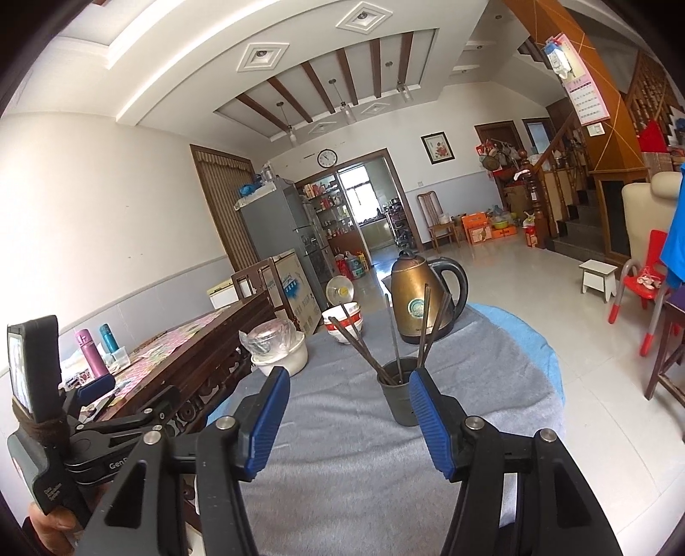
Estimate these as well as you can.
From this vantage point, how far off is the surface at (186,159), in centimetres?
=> About 217.7 centimetres from the camera.
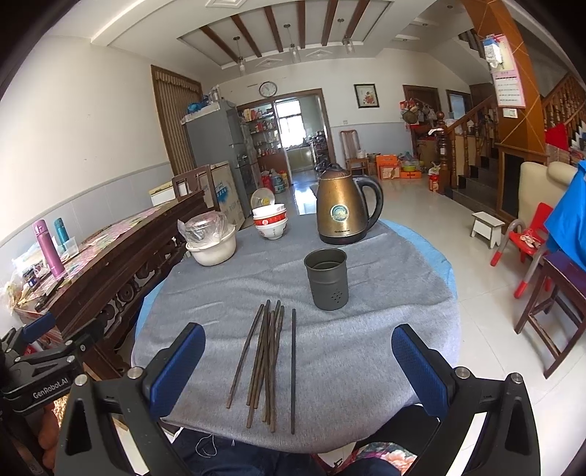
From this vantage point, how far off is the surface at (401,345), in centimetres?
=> About 9.4 centimetres from the camera.
